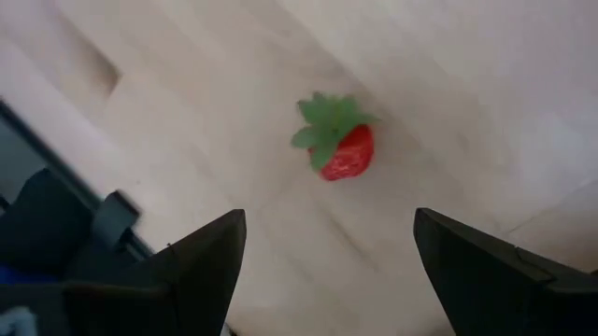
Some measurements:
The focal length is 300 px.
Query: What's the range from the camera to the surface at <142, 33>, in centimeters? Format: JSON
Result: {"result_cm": 17.0}
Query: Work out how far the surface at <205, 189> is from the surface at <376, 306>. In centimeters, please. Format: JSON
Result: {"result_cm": 12.6}
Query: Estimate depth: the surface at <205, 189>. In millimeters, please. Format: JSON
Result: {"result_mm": 190}
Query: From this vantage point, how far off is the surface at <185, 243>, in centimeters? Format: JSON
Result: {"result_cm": 7.6}
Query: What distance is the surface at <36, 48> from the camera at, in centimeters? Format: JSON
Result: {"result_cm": 19.6}
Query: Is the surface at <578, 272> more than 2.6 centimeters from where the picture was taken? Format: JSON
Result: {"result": true}
